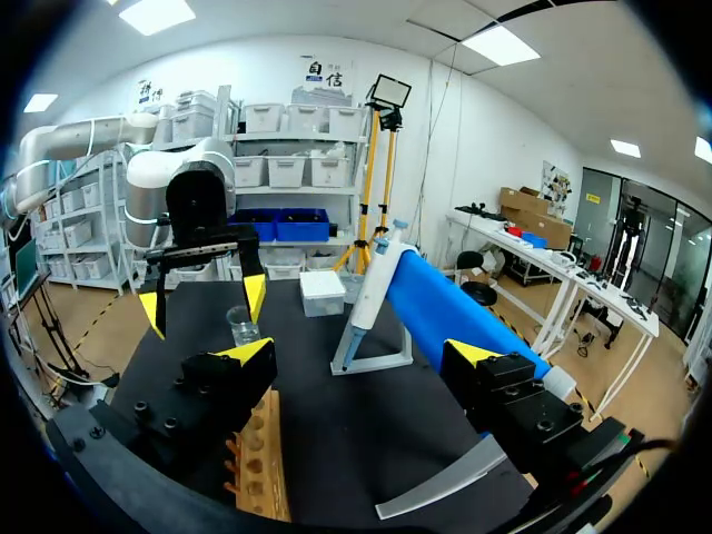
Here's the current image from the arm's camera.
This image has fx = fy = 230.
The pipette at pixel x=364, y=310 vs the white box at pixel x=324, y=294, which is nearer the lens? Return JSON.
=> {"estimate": "pipette"}
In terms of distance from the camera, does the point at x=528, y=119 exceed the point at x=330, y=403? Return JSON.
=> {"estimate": true}
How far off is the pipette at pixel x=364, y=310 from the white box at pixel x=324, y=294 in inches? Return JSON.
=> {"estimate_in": 11.4}
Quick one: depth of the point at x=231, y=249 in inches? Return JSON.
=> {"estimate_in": 9.1}
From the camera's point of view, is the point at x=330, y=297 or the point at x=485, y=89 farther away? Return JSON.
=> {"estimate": "point at x=485, y=89"}
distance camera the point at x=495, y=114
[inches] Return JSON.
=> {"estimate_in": 92.6}
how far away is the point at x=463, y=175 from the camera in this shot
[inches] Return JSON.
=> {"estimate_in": 101.5}
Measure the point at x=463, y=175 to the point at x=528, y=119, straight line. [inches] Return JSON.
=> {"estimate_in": 71.4}
